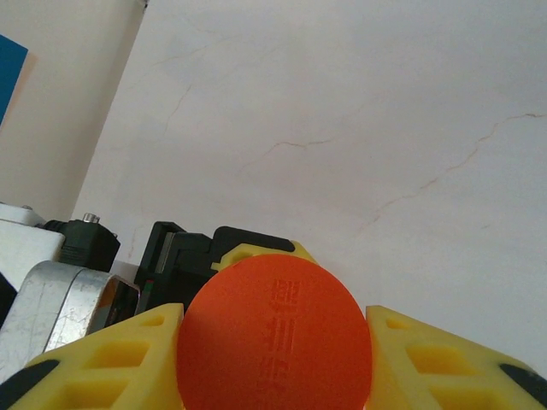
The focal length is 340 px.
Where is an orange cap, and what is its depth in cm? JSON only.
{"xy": [274, 336], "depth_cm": 7.9}
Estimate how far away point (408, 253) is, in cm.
32.2
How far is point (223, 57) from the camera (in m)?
0.513
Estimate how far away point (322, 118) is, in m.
0.401
